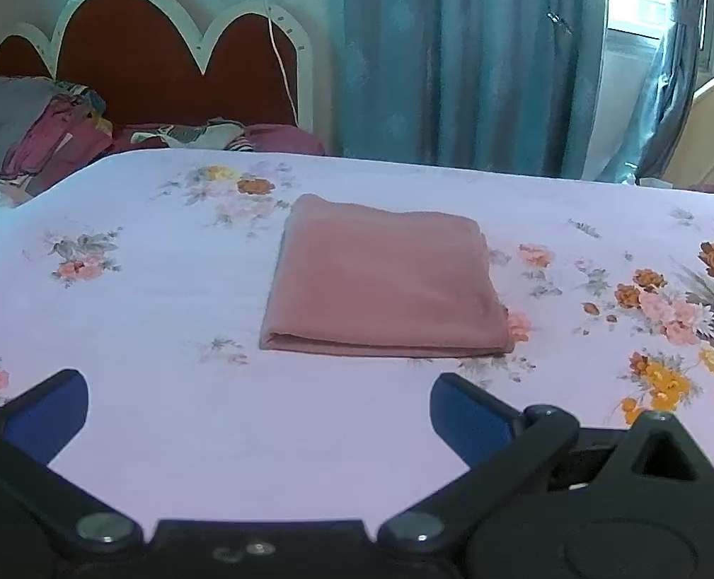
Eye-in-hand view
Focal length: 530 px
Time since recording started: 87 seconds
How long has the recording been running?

87 seconds

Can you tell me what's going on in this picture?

A folded pink cloth lies on a bed with a floral sheet, in front of a gripper, with a headboard, some piled fabrics and curtains behind.

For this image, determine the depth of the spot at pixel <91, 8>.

1.587 metres

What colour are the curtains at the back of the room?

The curtains are a teal blue.

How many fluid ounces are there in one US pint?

There are 16 US fluid ounces in one US pint.

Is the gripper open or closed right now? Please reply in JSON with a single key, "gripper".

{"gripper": "open"}

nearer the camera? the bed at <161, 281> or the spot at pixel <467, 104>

the bed at <161, 281>

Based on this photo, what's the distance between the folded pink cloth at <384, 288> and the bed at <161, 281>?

0.253 metres

